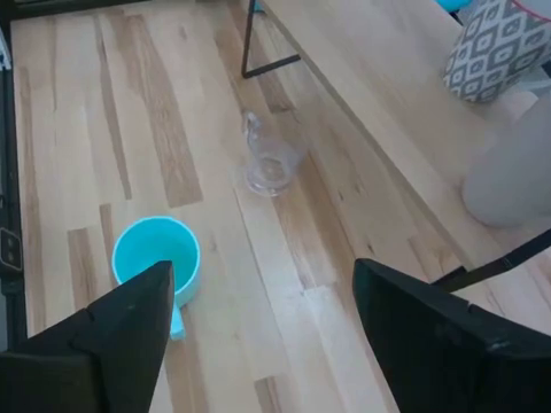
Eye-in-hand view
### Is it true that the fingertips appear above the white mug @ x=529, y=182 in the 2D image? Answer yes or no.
no

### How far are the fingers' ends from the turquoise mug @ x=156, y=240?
30.7 centimeters

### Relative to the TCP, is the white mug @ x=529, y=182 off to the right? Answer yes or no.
yes

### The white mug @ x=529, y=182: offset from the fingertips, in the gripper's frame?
right 20.6 centimeters, down 2.1 centimeters, forward 15.9 centimeters

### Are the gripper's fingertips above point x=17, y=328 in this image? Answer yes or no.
yes

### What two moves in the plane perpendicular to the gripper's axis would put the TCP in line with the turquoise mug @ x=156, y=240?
left 8.9 centimeters, down 11.9 centimeters

